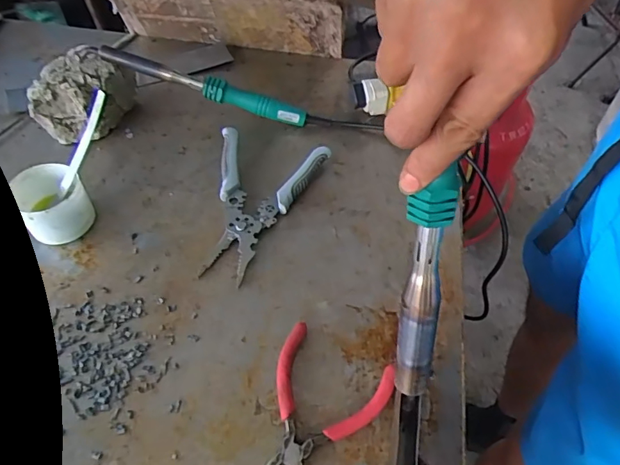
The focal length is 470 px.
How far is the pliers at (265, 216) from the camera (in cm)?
49.4
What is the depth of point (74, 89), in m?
0.52
